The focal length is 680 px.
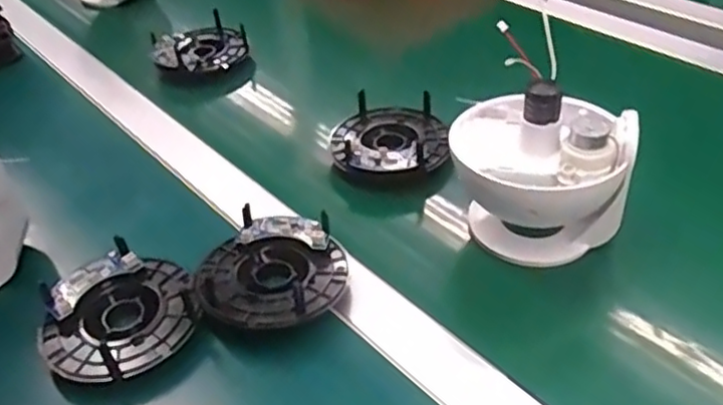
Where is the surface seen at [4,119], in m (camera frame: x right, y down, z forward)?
(-0.408, -0.095, 0.783)

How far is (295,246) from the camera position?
485 mm

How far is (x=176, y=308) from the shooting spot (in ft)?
1.447

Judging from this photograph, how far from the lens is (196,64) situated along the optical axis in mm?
693

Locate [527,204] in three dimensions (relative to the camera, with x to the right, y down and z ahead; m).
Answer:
(0.103, 0.001, 0.424)

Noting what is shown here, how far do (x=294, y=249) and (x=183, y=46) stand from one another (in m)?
0.326

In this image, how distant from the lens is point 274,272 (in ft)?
1.556

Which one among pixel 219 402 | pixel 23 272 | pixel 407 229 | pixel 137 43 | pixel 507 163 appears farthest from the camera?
pixel 137 43

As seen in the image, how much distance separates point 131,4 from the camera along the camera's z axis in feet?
2.880

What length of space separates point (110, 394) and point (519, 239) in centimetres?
30.4

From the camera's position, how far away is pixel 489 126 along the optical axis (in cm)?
49.0

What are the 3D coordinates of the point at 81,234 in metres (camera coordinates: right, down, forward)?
(-0.232, 0.026, 0.568)

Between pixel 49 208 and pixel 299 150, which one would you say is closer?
pixel 49 208

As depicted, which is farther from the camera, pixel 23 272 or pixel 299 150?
pixel 299 150

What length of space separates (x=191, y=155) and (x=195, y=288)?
1.062ft

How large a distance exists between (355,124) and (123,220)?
218mm

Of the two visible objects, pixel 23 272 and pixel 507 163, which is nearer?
pixel 507 163

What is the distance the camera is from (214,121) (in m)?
0.712

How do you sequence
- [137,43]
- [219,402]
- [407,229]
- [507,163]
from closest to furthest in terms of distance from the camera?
1. [219,402]
2. [507,163]
3. [407,229]
4. [137,43]

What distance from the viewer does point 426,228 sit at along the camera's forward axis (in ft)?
1.901

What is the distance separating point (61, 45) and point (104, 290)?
19.51 inches

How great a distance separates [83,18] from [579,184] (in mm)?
708

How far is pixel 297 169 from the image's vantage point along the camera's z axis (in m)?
0.623
